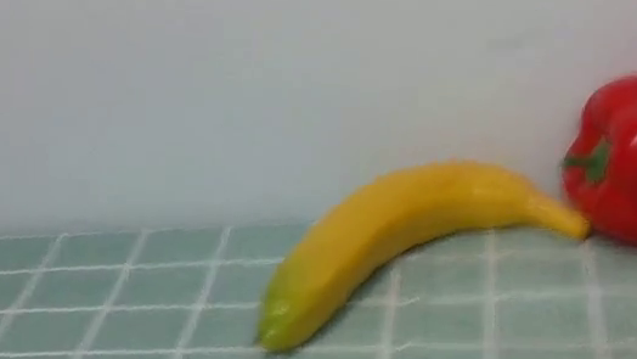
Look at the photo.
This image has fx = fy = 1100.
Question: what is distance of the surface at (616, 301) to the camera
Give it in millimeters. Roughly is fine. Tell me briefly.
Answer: Looks like 505 mm.

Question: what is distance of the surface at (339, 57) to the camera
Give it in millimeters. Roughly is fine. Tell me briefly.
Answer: Looks like 577 mm.

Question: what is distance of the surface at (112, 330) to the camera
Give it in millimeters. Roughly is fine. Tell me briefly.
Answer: Looks like 524 mm.

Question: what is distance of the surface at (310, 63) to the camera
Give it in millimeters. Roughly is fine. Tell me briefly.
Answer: Looks like 579 mm.

